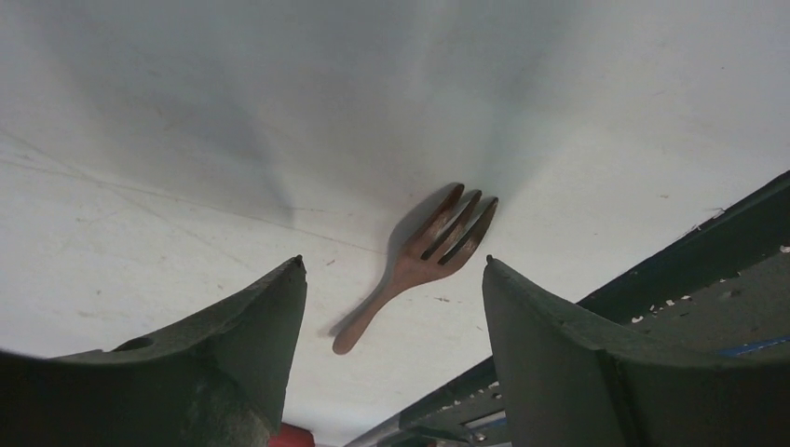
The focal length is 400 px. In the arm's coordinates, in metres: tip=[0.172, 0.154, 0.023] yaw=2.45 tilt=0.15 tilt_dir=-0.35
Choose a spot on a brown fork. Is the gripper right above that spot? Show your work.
Brown fork: pixel (437, 250)
Where the gripper would land: (397, 247)
Gap right in the picture ≈ 0.015 m
Gap up in the picture ≈ 0.004 m
Picture right, in the arm's axes = (cos(yaw), sin(yaw)) = (cos(2.45), sin(2.45)) = (-0.770, 0.638)
Picture up, in the arm's axes = (-sin(yaw), cos(yaw)) = (-0.638, -0.770)
Move = gap right · picture right + gap up · picture up = 0.015 · (-0.770, 0.638) + 0.004 · (-0.638, -0.770) = (-0.014, 0.006) m
New position = tip + move = (0.172, 0.154) + (-0.014, 0.006) = (0.158, 0.160) m
Distance to move = √((-0.014)² + 0.006²) = 0.015 m
Lined up (within 0.02 m)? 0.015 < 0.02, so yes
